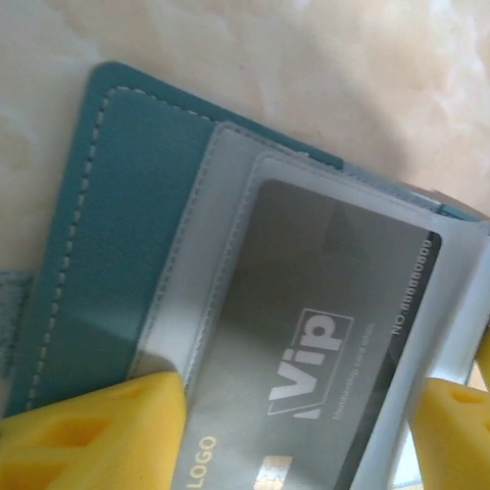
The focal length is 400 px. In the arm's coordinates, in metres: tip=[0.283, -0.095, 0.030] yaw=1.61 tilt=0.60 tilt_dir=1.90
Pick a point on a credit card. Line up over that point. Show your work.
Credit card: at (332, 275)
Spot straight below the gripper: (278, 376)
Offset right in the image ≈ 0.015 m
Offset up in the image ≈ 0.024 m
Image right, in the arm's axes = (cos(yaw), sin(yaw)) = (cos(1.61), sin(1.61)) = (-0.039, 0.999)
Image up, in the arm's axes = (-sin(yaw), cos(yaw)) = (-0.999, -0.039)
Move = offset right × image right + offset up × image up = 0.015 × (-0.039, 0.999) + 0.024 × (-0.999, -0.039) = (-0.025, 0.014) m
Target = tip + move = (0.283, -0.095) + (-0.025, 0.014) = (0.258, -0.081) m
Length of the move = √((-0.025)² + 0.014²) = 0.029 m
Lined up before moving (within 0.02 m)? 0.029 ≥ 0.02, so no
